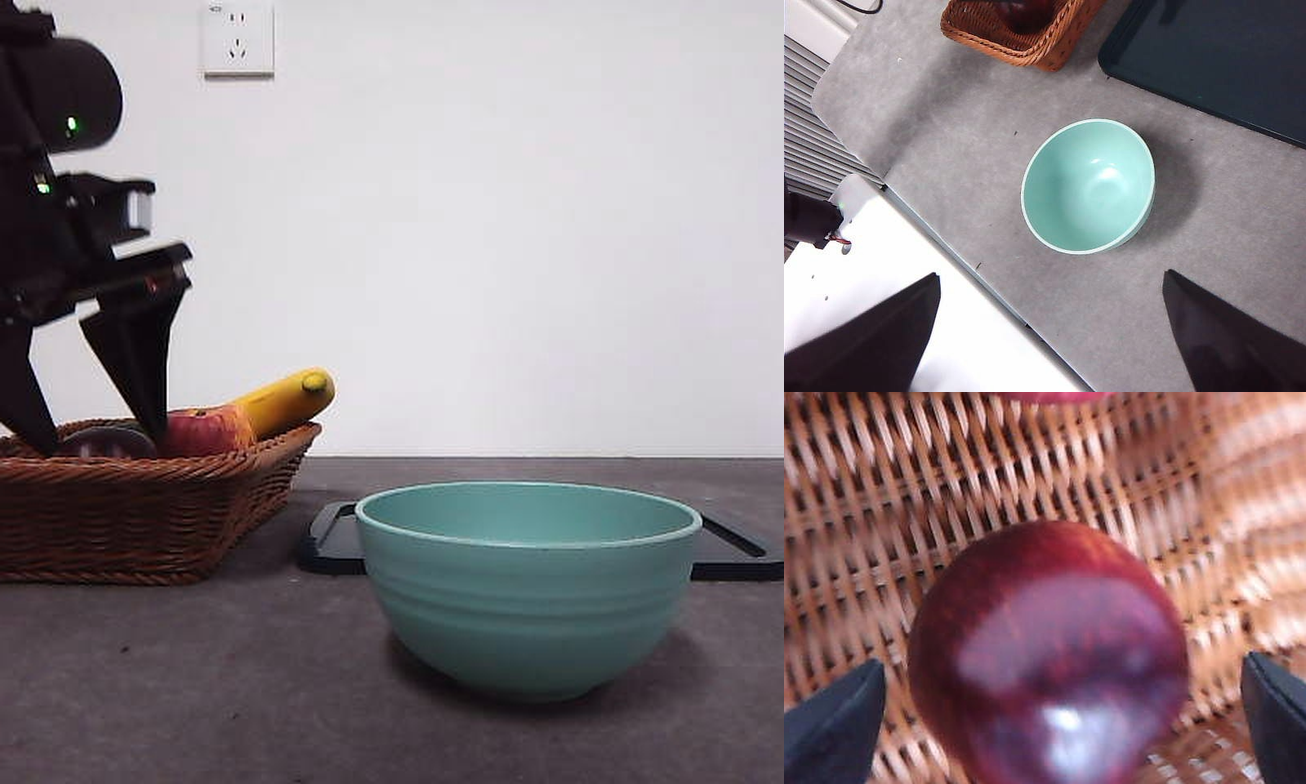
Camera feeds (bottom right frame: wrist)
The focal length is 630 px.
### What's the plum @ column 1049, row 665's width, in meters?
about 0.056 meters

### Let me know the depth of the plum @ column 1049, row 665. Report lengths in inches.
about 4.7 inches

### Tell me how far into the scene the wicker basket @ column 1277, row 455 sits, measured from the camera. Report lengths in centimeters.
about 16.4 centimeters

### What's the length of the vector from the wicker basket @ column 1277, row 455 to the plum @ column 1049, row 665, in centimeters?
about 8.6 centimeters

